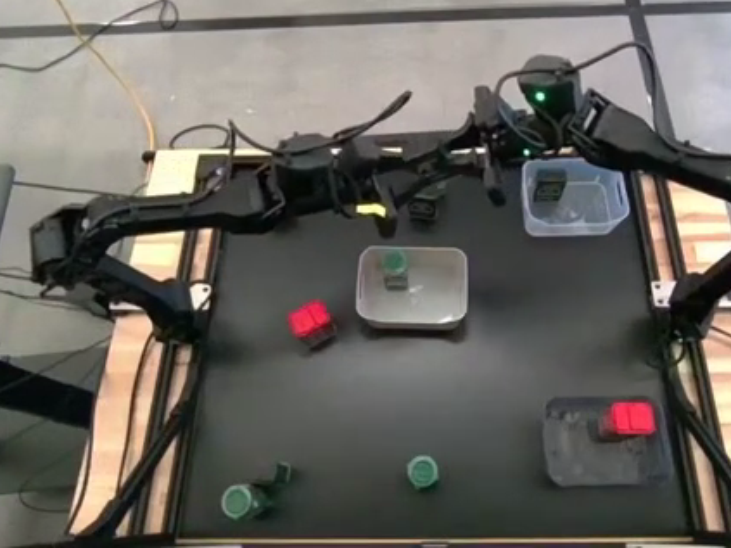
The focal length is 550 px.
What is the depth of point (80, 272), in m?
0.687
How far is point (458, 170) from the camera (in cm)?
79.4
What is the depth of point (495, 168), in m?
0.739
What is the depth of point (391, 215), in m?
0.759
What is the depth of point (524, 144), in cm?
75.6
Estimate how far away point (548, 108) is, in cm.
70.4
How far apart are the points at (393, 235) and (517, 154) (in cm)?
21.1
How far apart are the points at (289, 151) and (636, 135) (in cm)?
44.3
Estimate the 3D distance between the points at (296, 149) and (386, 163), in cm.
18.1
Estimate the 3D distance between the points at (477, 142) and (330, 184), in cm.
22.7
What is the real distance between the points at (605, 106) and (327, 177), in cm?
39.2
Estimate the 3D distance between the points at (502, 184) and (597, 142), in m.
0.131
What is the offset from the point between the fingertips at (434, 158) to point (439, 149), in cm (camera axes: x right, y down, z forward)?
0.8, -1.4, 0.7
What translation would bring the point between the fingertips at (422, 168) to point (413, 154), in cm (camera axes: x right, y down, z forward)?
-1.3, -2.2, 0.5
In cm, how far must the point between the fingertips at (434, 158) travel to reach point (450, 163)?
3.5
